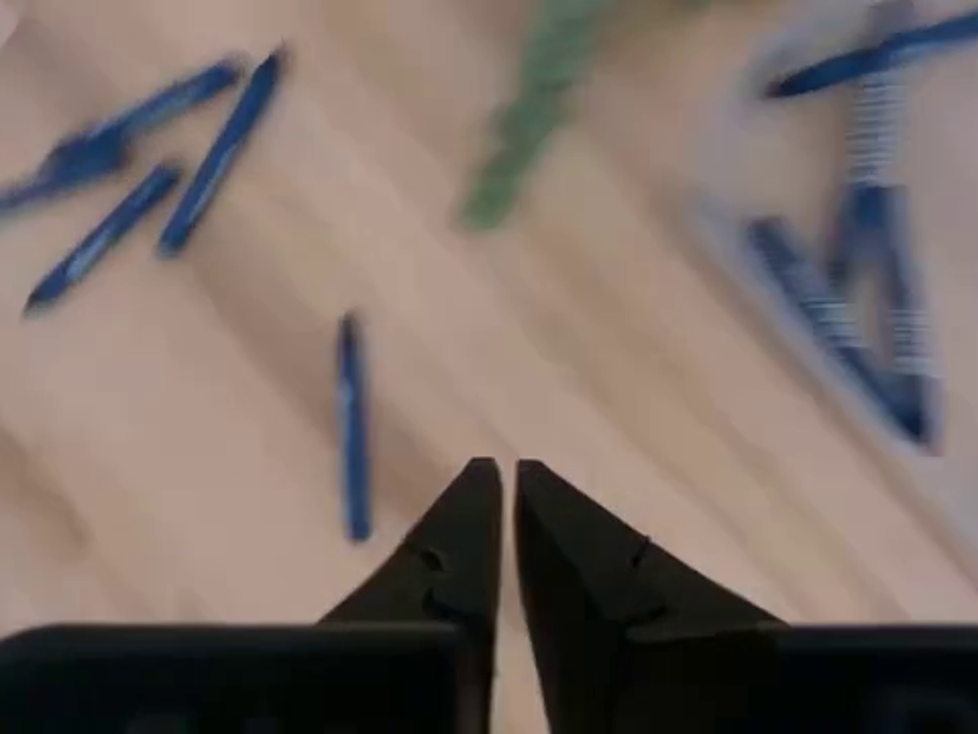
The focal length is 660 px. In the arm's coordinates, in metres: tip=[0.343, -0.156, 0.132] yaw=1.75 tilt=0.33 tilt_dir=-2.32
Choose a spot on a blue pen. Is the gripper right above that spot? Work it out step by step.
Blue pen: at (231, 141)
Where the gripper would land: (553, 386)
Gap right in the picture ≈ -0.119 m
Gap up in the picture ≈ 0.089 m
Picture right, in the arm's axes = (cos(yaw), sin(yaw)) = (cos(1.75), sin(1.75)) = (-0.178, 0.984)
Picture up, in the arm's axes = (-sin(yaw), cos(yaw)) = (-0.984, -0.178)
Move = gap right * picture right + gap up * picture up = -0.119 * (-0.178, 0.984) + 0.089 * (-0.984, -0.178) = (-0.066, -0.133) m
Goal = tip + move = (0.343, -0.156) + (-0.066, -0.133) = (0.277, -0.289) m
Length of the move = sqrt((-0.066)^2 + (-0.133)^2) = 0.148 m
Lined up (within 0.02 m)? 0.148 >= 0.02, so no
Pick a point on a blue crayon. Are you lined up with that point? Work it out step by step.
Blue crayon: at (353, 386)
Where the gripper would land: (553, 386)
Gap right in the picture ≈ -0.075 m
Gap up in the picture ≈ -0.002 m
Picture right, in the arm's axes = (cos(yaw), sin(yaw)) = (cos(1.75), sin(1.75)) = (-0.178, 0.984)
Picture up, in the arm's axes = (-sin(yaw), cos(yaw)) = (-0.984, -0.178)
Move = gap right * picture right + gap up * picture up = -0.075 * (-0.178, 0.984) + (-0.002) * (-0.984, -0.178) = (0.015, -0.073) m
Goal = tip + move = (0.343, -0.156) + (0.015, -0.073) = (0.358, -0.229) m
Length of the move = sqrt(0.015^2 + (-0.073)^2) = 0.075 m
Lined up (within 0.02 m)? 0.075 >= 0.02, so no
